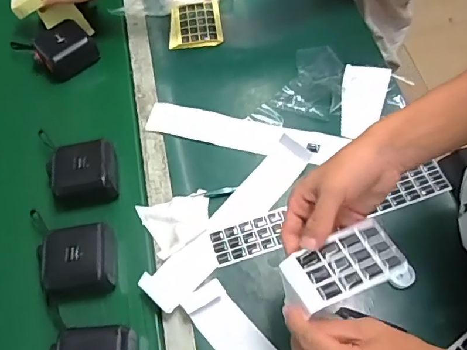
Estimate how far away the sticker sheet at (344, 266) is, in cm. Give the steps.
Endpoints: (284, 300), (403, 254)
Real size ≈ 11.6 cm
Apparent size = √((403 − 284)² + (300 − 254)²) = 128 px
Focal length ≈ 450 px
Distance from the camera = focal length × real size ÷ apparent size = 450 × 11.6 ÷ 128 = 40.8 cm
